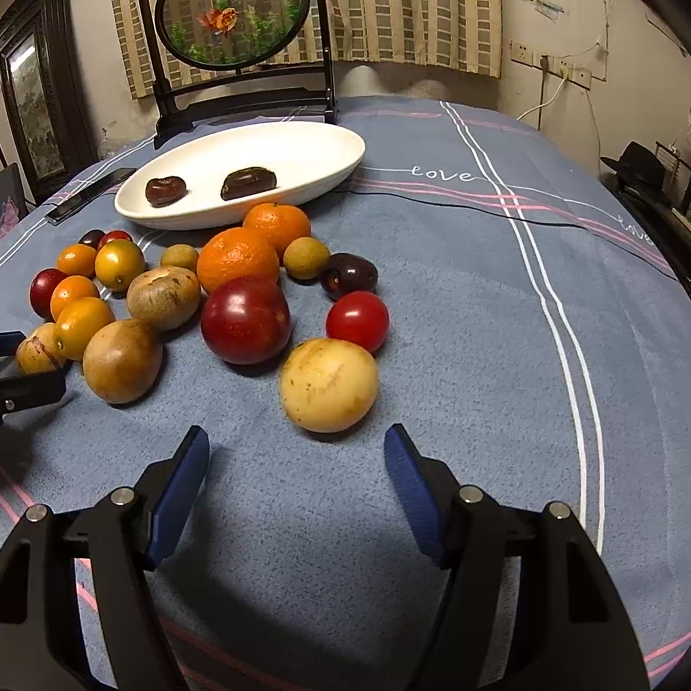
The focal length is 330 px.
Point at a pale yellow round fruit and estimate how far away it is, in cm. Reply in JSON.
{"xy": [328, 377], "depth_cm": 11.1}
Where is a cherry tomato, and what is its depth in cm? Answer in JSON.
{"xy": [357, 320], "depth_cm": 14.0}
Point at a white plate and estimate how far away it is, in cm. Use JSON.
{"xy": [310, 157], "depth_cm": 31.6}
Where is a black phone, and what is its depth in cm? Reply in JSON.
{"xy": [83, 197], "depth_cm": 37.3}
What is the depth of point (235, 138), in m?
0.360
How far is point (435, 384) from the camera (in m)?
0.137
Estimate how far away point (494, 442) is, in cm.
11.3
